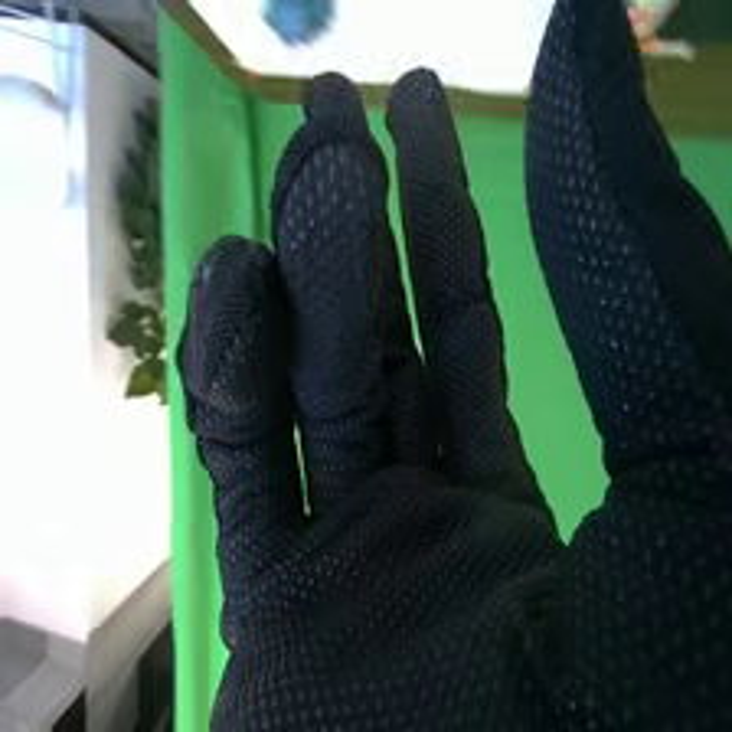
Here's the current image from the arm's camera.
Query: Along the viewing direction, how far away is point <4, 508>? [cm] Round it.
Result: Point <4, 508> appears at a camera distance of 259 cm.
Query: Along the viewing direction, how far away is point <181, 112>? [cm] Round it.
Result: Point <181, 112> appears at a camera distance of 80 cm.
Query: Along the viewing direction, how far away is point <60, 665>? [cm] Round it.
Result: Point <60, 665> appears at a camera distance of 274 cm.
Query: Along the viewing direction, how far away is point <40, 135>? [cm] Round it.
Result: Point <40, 135> appears at a camera distance of 236 cm.
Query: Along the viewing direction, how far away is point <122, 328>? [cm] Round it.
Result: Point <122, 328> appears at a camera distance of 271 cm.
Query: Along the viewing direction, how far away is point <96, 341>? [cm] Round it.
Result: Point <96, 341> appears at a camera distance of 259 cm.
